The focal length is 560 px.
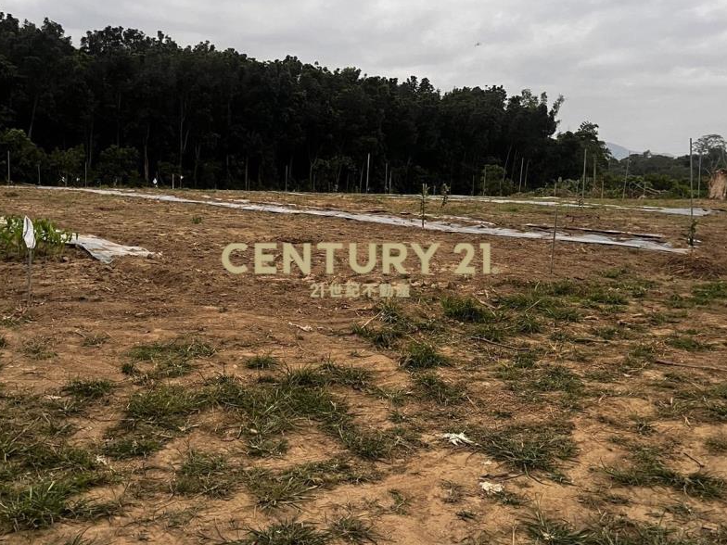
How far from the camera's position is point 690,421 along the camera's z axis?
278 cm

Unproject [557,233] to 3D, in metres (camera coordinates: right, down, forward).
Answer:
(3.27, -0.67, 9.38)

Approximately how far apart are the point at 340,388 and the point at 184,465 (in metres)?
1.06

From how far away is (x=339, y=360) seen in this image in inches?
140

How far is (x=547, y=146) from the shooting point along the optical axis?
134 feet

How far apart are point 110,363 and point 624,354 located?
3.27m

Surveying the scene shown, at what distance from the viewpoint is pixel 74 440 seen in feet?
7.99

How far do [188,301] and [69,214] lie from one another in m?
6.56

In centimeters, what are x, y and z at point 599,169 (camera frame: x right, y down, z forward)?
(1353, -594, 3192)

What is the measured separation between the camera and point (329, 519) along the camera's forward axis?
1984 millimetres

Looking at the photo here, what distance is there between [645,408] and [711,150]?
33706 millimetres

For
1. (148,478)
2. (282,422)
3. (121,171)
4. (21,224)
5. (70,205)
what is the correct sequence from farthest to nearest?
(121,171), (70,205), (21,224), (282,422), (148,478)

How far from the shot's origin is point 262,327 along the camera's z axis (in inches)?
162

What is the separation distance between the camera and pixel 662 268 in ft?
22.0

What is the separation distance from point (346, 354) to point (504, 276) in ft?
9.23

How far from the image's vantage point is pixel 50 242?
19.5 feet

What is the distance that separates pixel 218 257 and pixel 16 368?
3.44 m

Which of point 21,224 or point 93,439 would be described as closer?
point 93,439

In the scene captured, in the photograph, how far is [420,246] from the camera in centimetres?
778

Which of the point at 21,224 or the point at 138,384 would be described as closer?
the point at 138,384

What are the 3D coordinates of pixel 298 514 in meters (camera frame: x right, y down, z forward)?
(-0.23, 0.86, 2.00)

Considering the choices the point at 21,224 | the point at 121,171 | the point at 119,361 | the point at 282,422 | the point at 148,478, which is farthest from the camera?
the point at 121,171
